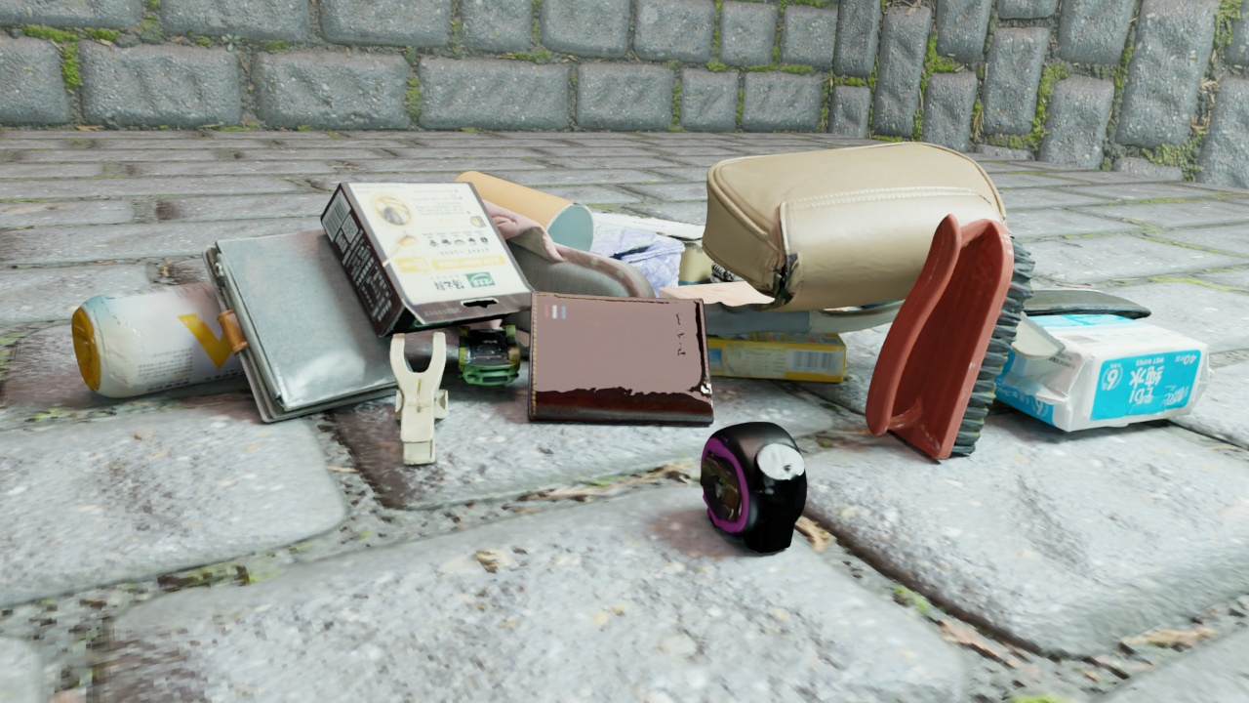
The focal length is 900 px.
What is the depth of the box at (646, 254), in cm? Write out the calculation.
Endpoints: (592, 220), (700, 238)
Actual size: about 12.1 cm
Apparent size = sqrt((700 - 592)^2 + (238 - 220)^2) = 109 px
Distance from the camera = focal length * actual size / apparent size = 900 * 12.1 / 109 = 99.9 cm
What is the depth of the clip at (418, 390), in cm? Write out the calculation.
Endpoints: (403, 334), (406, 464)
Actual size: about 7.9 cm
Apparent size = sqrt((406 - 403)^2 + (464 - 334)^2) = 130 px
Distance from the camera = focal length * actual size / apparent size = 900 * 7.9 / 130 = 54.7 cm
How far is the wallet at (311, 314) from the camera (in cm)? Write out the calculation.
Endpoints: (275, 234), (337, 406)
Actual size: about 12.2 cm
Apparent size = sqrt((337 - 275)^2 + (406 - 234)^2) = 183 px
Distance from the camera = focal length * actual size / apparent size = 900 * 12.2 / 183 = 60.0 cm
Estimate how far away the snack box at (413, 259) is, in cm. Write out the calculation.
Endpoints: (322, 214), (529, 306)
Actual size: about 15.9 cm
Apparent size = sqrt((529 - 322)^2 + (306 - 214)^2) = 227 px
Distance from the camera = focal length * actual size / apparent size = 900 * 15.9 / 227 = 63.0 cm
